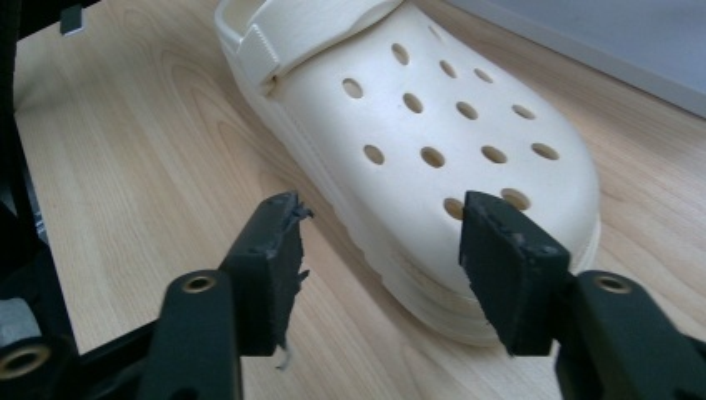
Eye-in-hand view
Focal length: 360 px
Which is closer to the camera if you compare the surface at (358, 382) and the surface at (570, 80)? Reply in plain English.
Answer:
The surface at (358, 382) is nearer.
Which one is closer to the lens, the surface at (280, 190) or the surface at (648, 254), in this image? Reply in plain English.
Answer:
The surface at (648, 254) is the nearer one.
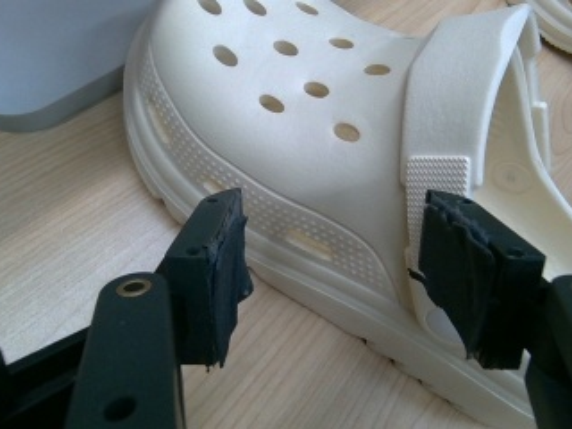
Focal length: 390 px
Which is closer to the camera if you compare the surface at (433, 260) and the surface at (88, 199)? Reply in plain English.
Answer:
The surface at (433, 260) is nearer.
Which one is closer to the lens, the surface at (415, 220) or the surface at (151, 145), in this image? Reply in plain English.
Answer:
The surface at (415, 220) is the nearer one.
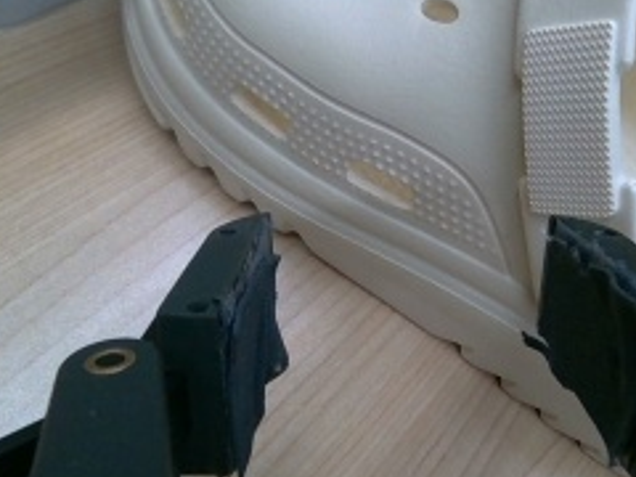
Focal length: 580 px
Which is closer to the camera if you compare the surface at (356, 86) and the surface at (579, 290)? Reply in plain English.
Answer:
The surface at (579, 290) is nearer.
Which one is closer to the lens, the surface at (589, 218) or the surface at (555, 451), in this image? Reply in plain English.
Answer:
The surface at (589, 218) is the nearer one.
